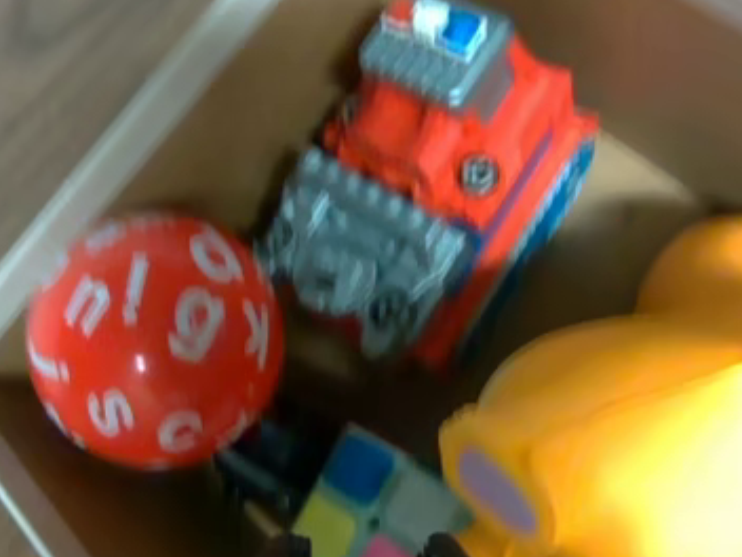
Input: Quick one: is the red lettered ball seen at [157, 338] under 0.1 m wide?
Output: yes
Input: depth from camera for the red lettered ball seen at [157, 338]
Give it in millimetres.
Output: 150 mm
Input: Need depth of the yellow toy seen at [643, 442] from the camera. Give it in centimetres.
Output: 11.1 cm
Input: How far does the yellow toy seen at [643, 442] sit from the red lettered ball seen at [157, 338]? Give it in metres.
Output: 0.099 m
